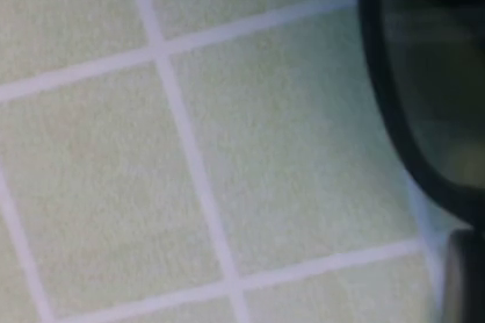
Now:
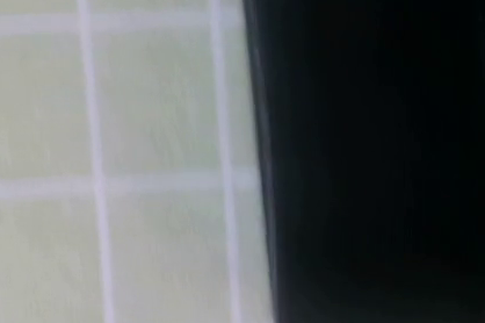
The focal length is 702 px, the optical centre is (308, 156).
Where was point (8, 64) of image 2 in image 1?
out of view
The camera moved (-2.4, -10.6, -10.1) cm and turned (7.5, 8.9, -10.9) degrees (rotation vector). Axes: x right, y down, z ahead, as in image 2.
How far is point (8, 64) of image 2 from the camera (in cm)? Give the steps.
Same point in image 1: out of view, so can't triangulate
Depth by eye ≈ 22.7 cm
